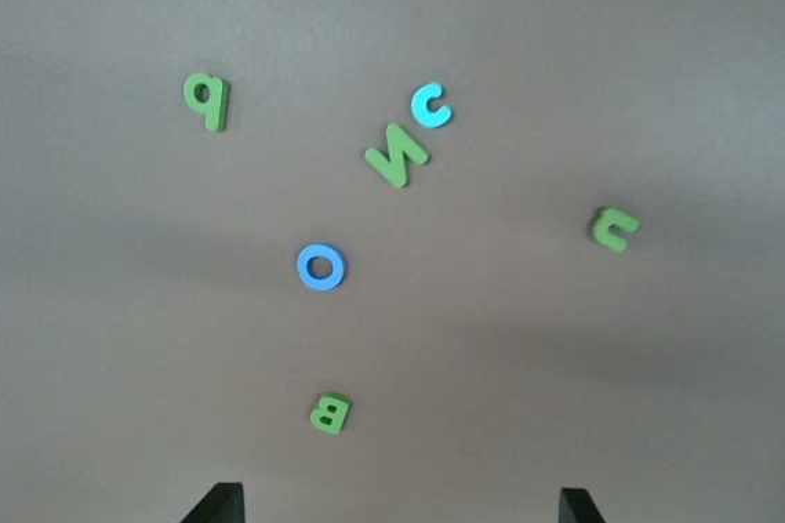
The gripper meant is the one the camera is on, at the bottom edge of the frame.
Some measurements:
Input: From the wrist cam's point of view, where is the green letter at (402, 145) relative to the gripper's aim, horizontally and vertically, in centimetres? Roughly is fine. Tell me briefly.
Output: Approximately 1 centimeter to the left and 15 centimeters up.
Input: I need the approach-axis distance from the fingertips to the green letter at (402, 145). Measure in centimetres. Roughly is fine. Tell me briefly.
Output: About 19 centimeters.
